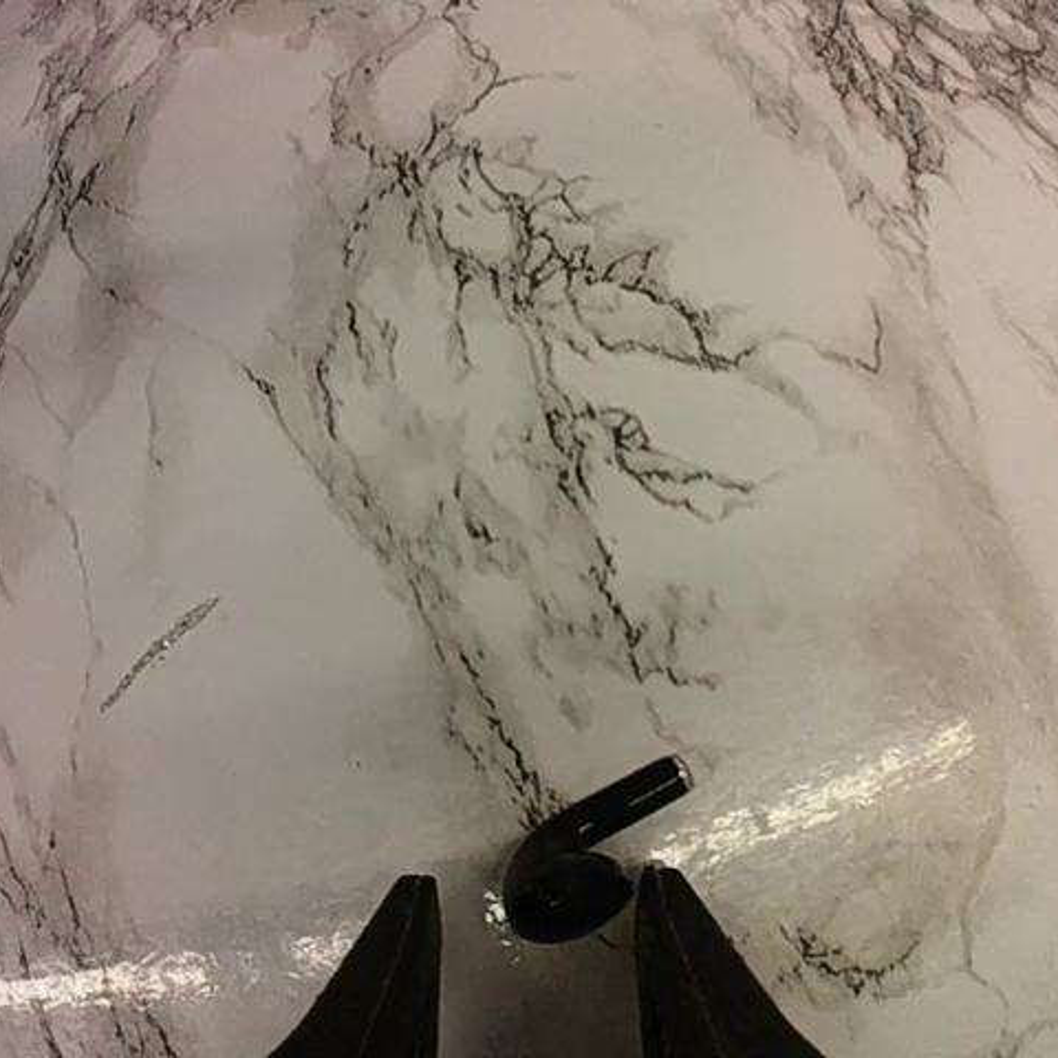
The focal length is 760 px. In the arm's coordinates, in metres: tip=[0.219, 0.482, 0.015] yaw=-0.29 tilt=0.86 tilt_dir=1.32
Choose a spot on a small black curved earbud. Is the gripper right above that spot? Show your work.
Small black curved earbud: at (565, 891)
Going straight down, the gripper lands at: (543, 908)
Gap right in the image ≈ 0.004 m
Gap up in the image ≈ 0.002 m
Image right, in the arm's axes = (cos(yaw), sin(yaw)) = (cos(-0.29), sin(-0.29)) = (0.958, -0.286)
Image up, in the arm's axes = (-sin(yaw), cos(yaw)) = (0.286, 0.958)
Move = gap right * image right + gap up * image up = 0.004 * (0.958, -0.286) + 0.002 * (0.286, 0.958) = (0.004, 0.001) m
Target = tip + move = (0.219, 0.482) + (0.004, 0.001) = (0.223, 0.483) m
Length of the move = sqrt(0.004^2 + 0.001^2) = 0.004 m
Lined up (within 0.02 m)? 0.004 < 0.02, so yes
